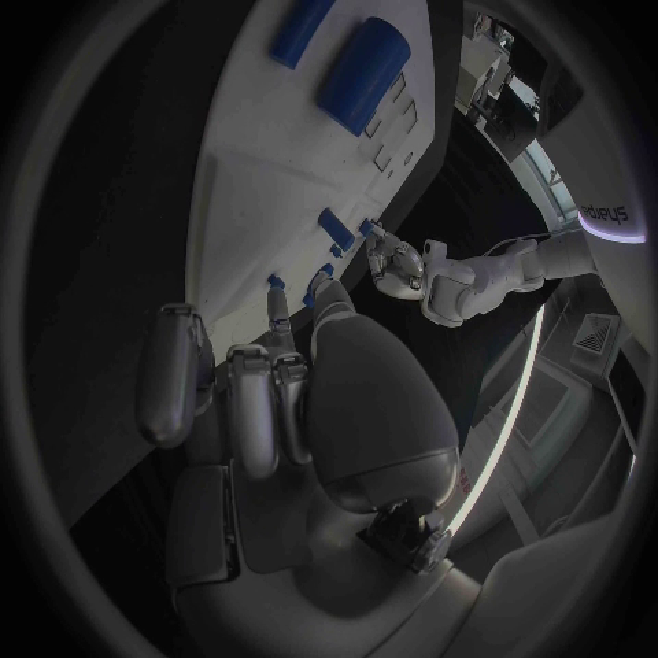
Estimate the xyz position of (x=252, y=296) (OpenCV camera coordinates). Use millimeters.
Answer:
(-68, -24, 165)

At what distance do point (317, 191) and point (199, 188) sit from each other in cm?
9.2

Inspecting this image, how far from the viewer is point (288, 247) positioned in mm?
159

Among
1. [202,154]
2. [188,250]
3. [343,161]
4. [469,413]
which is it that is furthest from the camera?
[469,413]

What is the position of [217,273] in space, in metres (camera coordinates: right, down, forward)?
(-0.070, -0.029, 0.107)

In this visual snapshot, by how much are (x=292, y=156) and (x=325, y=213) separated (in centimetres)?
6.1

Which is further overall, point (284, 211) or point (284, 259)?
point (284, 259)

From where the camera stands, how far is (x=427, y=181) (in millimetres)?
489

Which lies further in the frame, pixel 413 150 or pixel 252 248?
pixel 413 150

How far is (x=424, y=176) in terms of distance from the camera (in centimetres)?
41.4

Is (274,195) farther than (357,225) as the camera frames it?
No

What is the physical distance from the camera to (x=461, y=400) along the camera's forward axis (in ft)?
2.534

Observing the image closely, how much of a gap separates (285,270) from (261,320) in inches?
3.37

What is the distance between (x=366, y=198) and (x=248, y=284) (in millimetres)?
201

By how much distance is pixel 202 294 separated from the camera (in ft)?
0.345

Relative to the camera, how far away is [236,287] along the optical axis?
134 millimetres

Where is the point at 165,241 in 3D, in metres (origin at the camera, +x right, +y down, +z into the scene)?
(-0.090, -0.039, 0.077)

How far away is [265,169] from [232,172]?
2.1 cm

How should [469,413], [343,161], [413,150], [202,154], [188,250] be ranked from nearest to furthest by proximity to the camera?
[202,154] < [188,250] < [343,161] < [413,150] < [469,413]

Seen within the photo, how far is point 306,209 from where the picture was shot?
0.140m

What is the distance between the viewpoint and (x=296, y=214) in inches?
5.34

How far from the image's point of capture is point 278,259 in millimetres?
160

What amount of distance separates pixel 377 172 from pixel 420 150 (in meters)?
0.138
